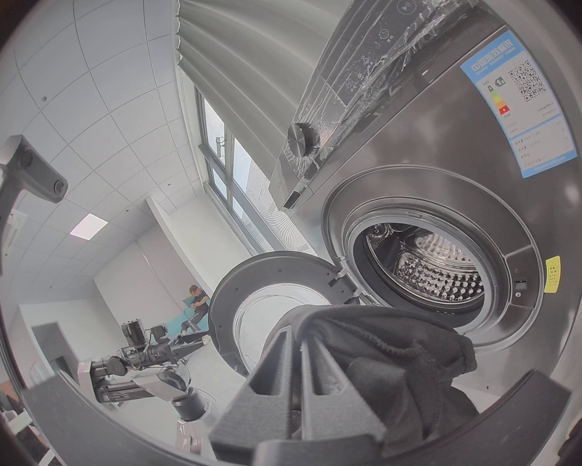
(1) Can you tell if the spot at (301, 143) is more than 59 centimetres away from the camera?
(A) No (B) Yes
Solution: A
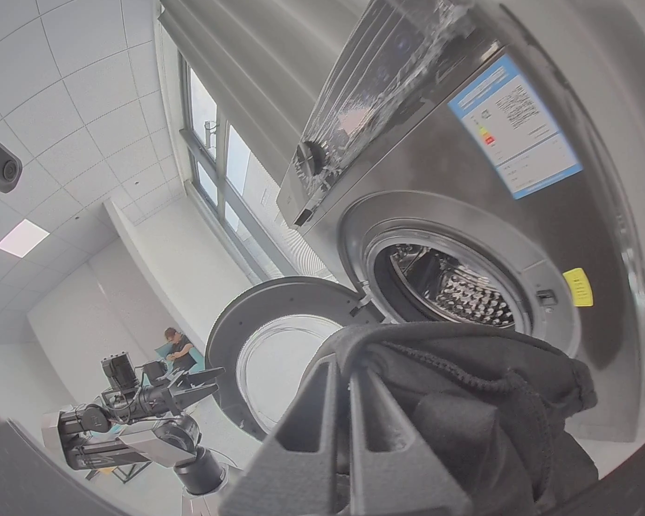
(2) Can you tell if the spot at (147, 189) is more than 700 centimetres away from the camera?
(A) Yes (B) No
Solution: B
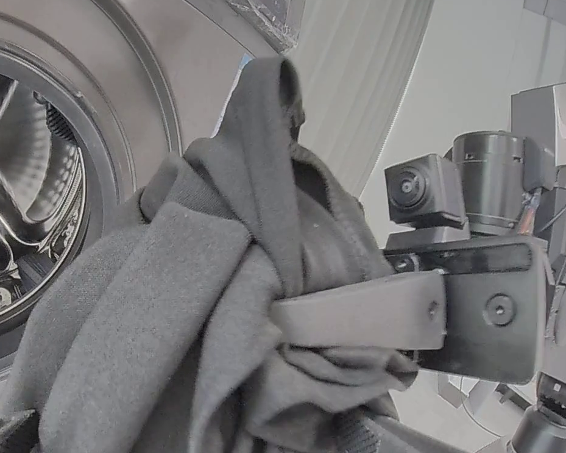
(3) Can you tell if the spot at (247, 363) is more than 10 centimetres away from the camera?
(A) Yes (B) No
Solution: B
